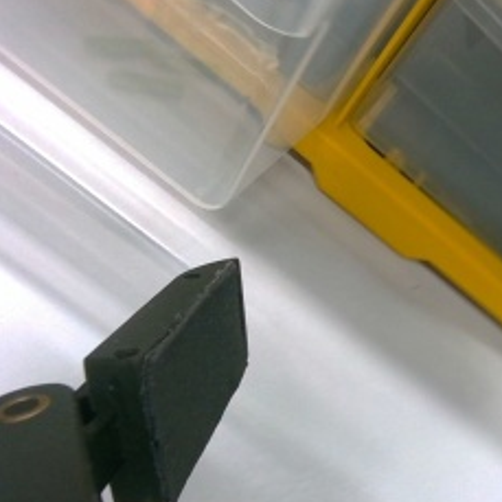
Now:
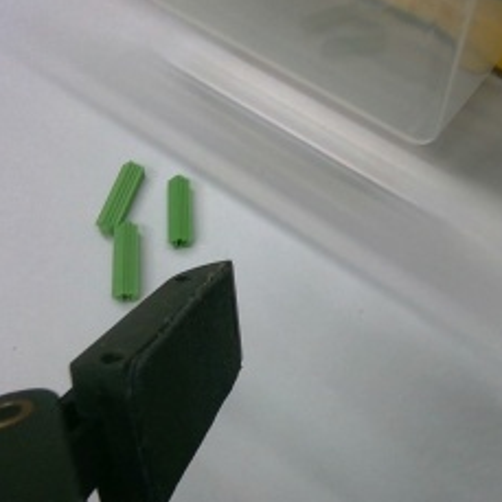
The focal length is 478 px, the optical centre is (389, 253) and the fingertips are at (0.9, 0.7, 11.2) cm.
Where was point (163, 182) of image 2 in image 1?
out of view
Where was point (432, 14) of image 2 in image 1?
[248, 89]
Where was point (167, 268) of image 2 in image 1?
out of view
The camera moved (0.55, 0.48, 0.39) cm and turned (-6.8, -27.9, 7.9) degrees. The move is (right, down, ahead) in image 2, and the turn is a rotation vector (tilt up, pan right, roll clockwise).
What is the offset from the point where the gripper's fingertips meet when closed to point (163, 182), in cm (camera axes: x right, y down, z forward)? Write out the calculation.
Same point in image 1: out of view, so can't triangulate
Depth ≈ 15.5 cm
Right of the camera = (x - centre x) · depth / focal length = (163 - 389) · 15.5 / 478 = -7.3 cm
Down from the camera = (y - centre y) · depth / focal length = (182 - 253) · 15.5 / 478 = -2.3 cm
From the fingertips = (right, down, depth) - fingertips = (-7.3, -2.3, 15.5) - (0.9, 0.7, 11.2) = (-8.2, -3.0, 4.3) cm
Is that point where the fingertips would close? no
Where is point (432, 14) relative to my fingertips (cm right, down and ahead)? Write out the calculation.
Same point in image 1: (248, 89)
Lens distortion: too large to triangulate
Depth ≈ 19.3 cm
Right of the camera = (x - centre x) · depth / focal length = (432 - 389) · 19.3 / 478 = 1.7 cm
Down from the camera = (y - centre y) · depth / focal length = (14 - 253) · 19.3 / 478 = -9.7 cm
From the fingertips = (right, down, depth) - fingertips = (1.7, -9.7, 19.3) - (0.9, 0.7, 11.2) = (0.8, -10.4, 8.1) cm
Is that point where the fingertips would close? no
